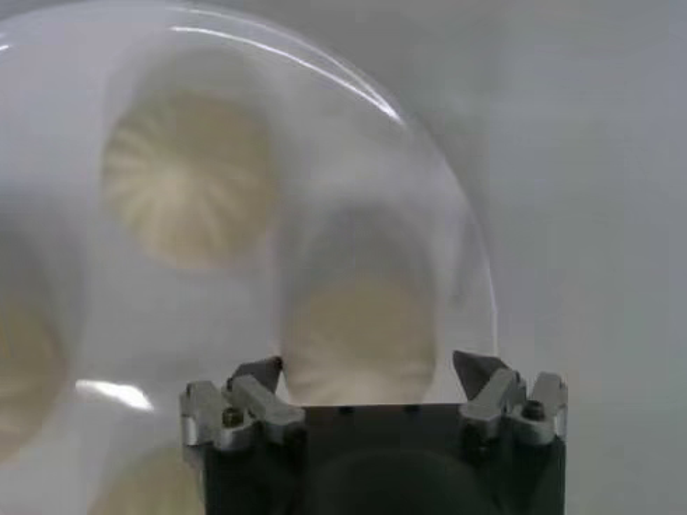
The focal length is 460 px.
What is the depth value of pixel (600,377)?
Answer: approximately 28.6 cm
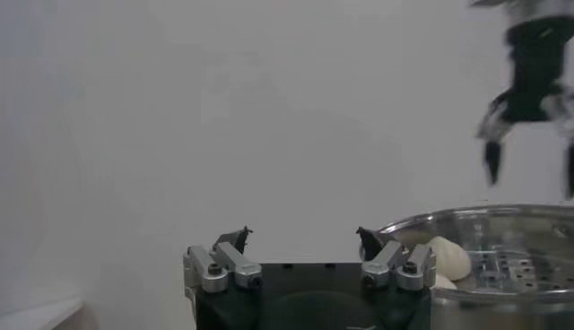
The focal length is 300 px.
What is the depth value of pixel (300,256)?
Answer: approximately 68.3 cm
